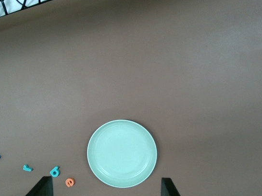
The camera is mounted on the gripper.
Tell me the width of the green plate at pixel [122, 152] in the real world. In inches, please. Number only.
7.9
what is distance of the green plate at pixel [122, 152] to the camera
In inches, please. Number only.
21.5
